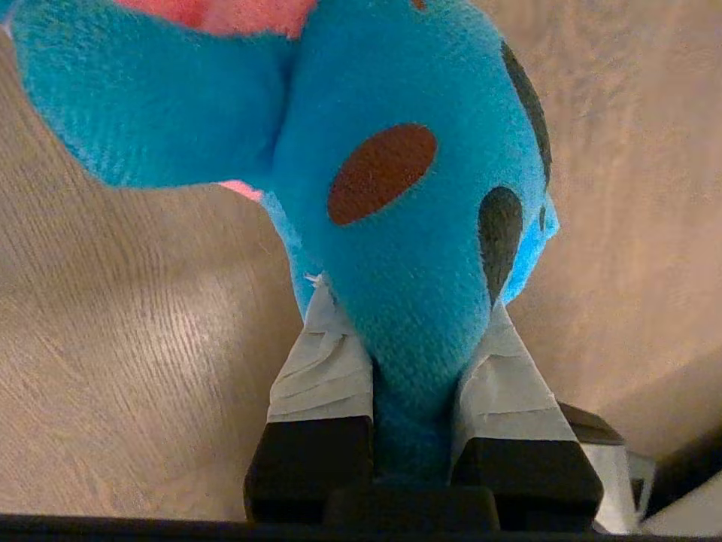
Operator: Is the wood floor at pixel (22,339) less than 31cm out from the lens? Reply YES or NO.
Robot: NO
Operator: So how far away from us is the spot at (688,385) in this picture?
Robot: 105.0cm
Operator: The spot at (576,111) — depth?
Robot: 66.6cm
Operator: Can you tell if the spot at (71,424) is closer to the camera than the spot at (568,74)? Reply YES or NO.
Robot: YES
